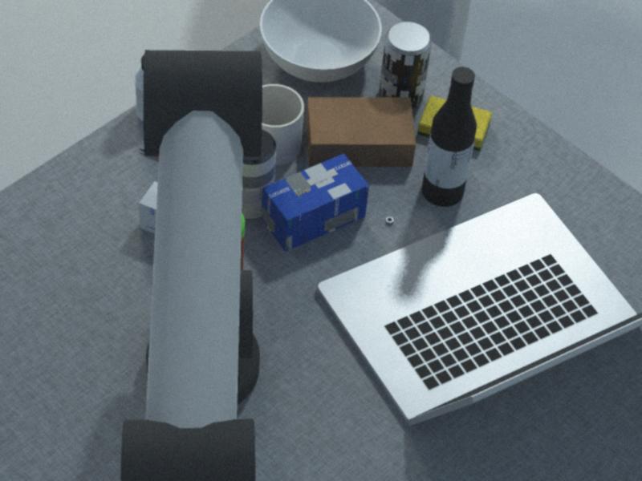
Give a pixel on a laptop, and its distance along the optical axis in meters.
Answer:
(476, 309), 2.120 meters

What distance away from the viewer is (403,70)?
7.487 ft

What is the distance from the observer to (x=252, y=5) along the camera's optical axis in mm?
3418

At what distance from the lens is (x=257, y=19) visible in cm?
339.2

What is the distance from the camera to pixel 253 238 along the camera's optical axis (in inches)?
86.17

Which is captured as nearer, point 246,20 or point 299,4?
point 299,4

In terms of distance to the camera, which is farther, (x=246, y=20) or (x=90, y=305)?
(x=246, y=20)

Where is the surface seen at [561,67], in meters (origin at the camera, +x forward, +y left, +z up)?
(3.355, -0.499, 0.359)

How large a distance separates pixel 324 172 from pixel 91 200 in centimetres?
32.3

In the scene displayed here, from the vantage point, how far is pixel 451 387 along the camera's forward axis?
204.2 cm

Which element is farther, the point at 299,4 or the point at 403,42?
the point at 299,4

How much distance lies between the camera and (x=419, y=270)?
215.6cm

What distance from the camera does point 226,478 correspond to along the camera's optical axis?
4.647ft

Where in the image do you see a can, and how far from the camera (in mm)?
(405, 62), 2269 mm

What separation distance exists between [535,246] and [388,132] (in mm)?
262

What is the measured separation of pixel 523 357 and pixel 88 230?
0.606m

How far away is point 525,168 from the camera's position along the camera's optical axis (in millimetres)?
2295

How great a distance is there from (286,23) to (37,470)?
0.816 metres

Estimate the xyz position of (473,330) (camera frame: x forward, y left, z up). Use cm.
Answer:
(209.8, -19.9, -11.7)
